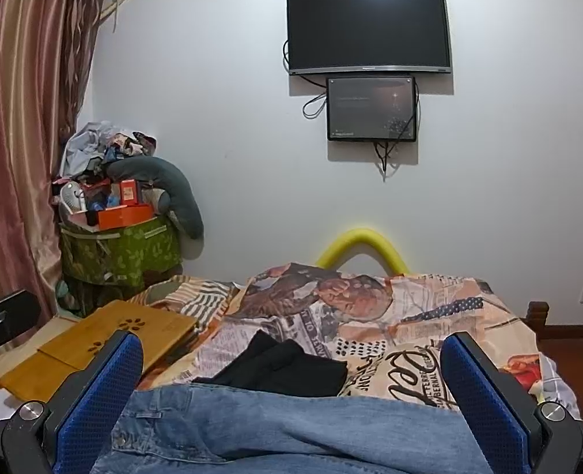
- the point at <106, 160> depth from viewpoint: 1.76 m
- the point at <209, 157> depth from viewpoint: 1.83 m
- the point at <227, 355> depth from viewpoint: 0.76 m
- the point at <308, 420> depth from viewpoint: 0.48 m
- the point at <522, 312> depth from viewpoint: 1.54 m
